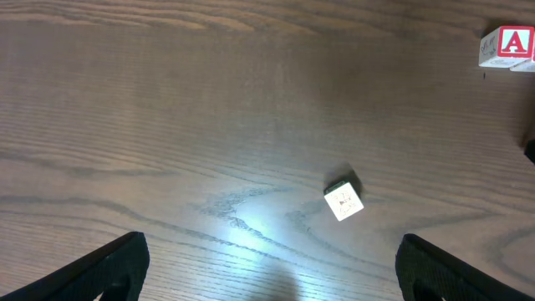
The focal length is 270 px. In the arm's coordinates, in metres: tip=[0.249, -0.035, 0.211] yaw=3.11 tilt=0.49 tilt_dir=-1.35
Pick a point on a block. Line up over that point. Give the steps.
Block: at (506, 46)
Where the gripper would land: (293, 182)
Error right in the picture ≈ 0.203 m
Error up in the picture ≈ 0.138 m
Picture right, in the arm's axes = (cos(yaw), sin(yaw)) = (cos(3.11), sin(3.11)) = (-1.000, 0.032)
Picture up, in the arm's axes = (-sin(yaw), cos(yaw)) = (-0.032, -1.000)
Move = error right * picture right + error up * picture up = 0.203 * (-1.000, 0.032) + 0.138 * (-0.032, -1.000) = (-0.207, -0.132) m
Target = tip + move = (0.249, -0.035) + (-0.207, -0.132) = (0.042, -0.167) m
Length of the move = sqrt((-0.207)^2 + (-0.132)^2) = 0.246 m
Lined up before the move (within 0.02 m)? 0.246 >= 0.02, so no
